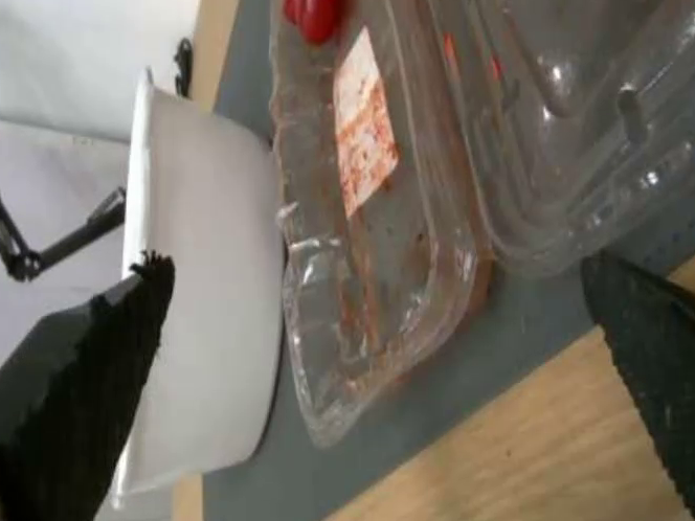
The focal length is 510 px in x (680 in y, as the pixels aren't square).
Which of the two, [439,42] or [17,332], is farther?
[17,332]

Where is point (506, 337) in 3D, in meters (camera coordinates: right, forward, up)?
(0.049, 0.156, -0.018)

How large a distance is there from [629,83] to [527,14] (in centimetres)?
3.2

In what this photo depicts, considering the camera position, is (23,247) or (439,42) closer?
(439,42)

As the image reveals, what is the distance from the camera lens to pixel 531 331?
147 millimetres

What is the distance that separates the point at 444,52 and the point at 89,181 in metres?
1.071

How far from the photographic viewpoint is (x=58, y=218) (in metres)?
1.078

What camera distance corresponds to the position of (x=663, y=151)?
115mm

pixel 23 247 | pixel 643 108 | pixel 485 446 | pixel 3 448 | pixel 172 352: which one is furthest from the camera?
pixel 23 247

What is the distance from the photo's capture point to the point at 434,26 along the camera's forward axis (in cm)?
16.5

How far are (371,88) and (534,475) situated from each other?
0.133 m

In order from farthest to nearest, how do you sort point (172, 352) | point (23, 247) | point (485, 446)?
1. point (23, 247)
2. point (172, 352)
3. point (485, 446)

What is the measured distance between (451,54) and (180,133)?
0.688 ft

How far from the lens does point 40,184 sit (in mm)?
1029

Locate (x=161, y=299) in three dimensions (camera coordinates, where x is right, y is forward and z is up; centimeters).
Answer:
(-4.6, 12.5, -0.7)

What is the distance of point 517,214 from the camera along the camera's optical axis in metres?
0.143

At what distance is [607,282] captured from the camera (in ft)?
0.386

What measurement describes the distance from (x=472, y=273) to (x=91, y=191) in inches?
43.38

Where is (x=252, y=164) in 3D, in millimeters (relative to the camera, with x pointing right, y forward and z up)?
(-64, 350, 49)

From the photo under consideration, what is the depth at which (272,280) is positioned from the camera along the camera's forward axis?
0.321 meters

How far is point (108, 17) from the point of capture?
2.853 feet
